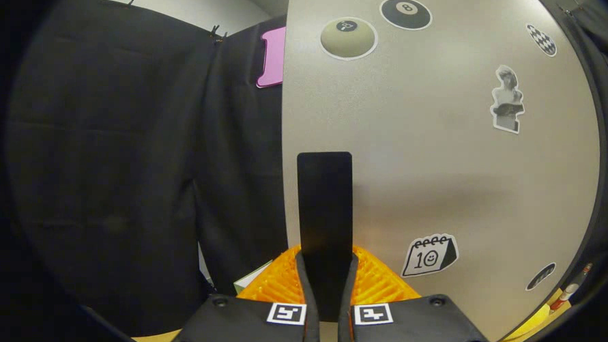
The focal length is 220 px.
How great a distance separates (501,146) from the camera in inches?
4.50

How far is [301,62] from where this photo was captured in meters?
0.151

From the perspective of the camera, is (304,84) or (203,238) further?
(203,238)

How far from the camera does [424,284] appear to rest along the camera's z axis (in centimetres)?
14.0

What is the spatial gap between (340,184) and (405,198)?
2.23 inches

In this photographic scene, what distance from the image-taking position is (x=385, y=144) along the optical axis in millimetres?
142

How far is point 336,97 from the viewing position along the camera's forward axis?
0.147 m

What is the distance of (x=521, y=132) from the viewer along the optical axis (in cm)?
10.4

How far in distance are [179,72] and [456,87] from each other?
1.195 meters

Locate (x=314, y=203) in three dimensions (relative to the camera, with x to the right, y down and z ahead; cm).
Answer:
(0.5, 2.0, 12.3)

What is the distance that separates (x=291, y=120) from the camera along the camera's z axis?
0.509 ft

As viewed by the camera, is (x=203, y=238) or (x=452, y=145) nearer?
(x=452, y=145)

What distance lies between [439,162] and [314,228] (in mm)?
98

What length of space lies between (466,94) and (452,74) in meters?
0.020

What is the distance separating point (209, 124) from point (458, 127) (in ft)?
3.330

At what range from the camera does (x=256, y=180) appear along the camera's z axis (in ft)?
2.750

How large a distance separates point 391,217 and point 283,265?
0.081 metres

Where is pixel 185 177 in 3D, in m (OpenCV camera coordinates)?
(-0.580, 0.044, 0.982)

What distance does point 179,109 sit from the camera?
0.939 metres

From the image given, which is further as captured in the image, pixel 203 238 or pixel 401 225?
pixel 203 238

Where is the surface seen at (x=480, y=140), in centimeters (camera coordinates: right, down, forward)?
(12.4, -2.3, 12.1)
